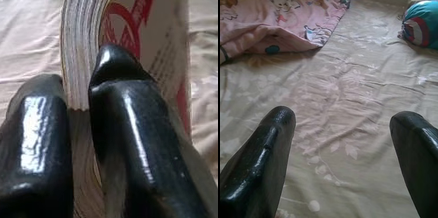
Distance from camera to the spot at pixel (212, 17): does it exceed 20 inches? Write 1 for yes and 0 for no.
1

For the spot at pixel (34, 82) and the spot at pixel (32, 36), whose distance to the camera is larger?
the spot at pixel (32, 36)

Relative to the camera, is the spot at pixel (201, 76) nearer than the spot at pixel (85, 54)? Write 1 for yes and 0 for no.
0

